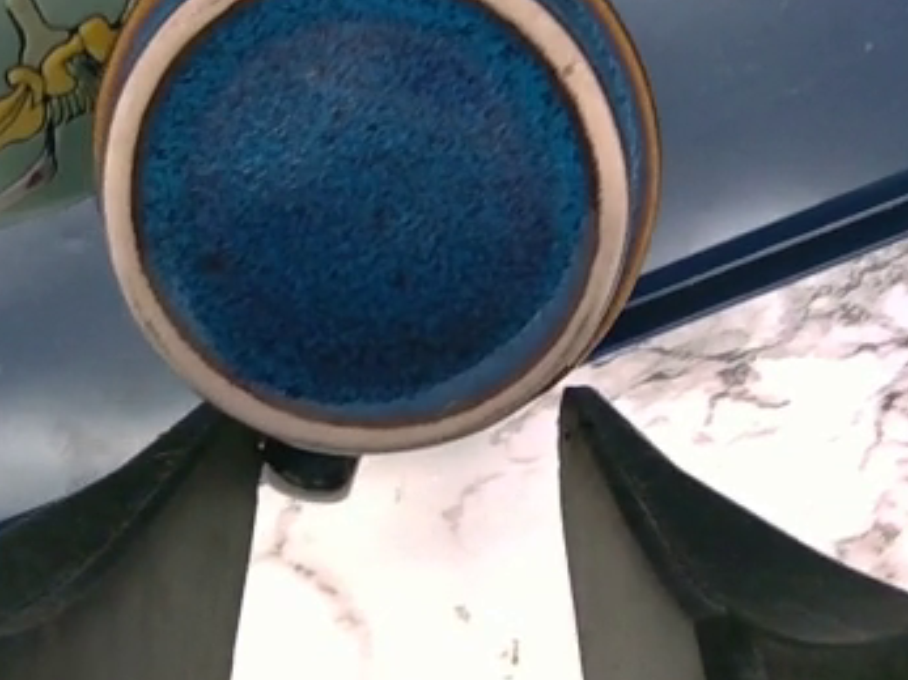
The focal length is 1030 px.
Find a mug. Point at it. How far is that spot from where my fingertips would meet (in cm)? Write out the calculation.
Where the fingertips would meet: pixel (407, 416), depth ≈ 14.9 cm
Mug: pixel (375, 119), depth ≈ 9.8 cm
Forward = object depth - fingertip depth = 9.8 - 14.9 = -5.1 cm
Right of the fingertips ≈ -0.1 cm
Down from the fingertips ≈ -3.5 cm
Total distance = sqrt(forward^2 + right^2 + down^2) = sqrt((-5.1)^2 + (-0.1)^2 + (-3.5)^2) = 6.2 cm
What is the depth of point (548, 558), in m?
0.199
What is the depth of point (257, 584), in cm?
20.0
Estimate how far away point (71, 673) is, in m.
0.074
